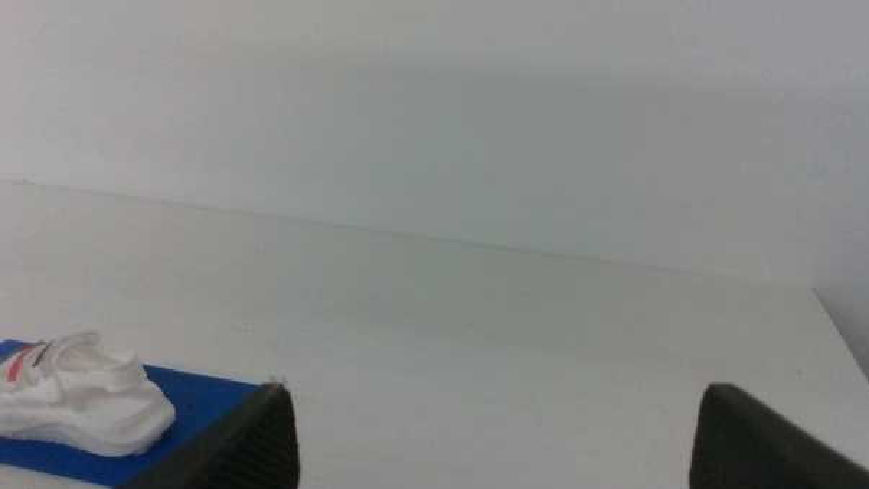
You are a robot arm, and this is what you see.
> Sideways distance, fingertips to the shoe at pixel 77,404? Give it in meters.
0.221 meters to the left
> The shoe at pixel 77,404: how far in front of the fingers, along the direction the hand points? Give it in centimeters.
21.2 centimeters
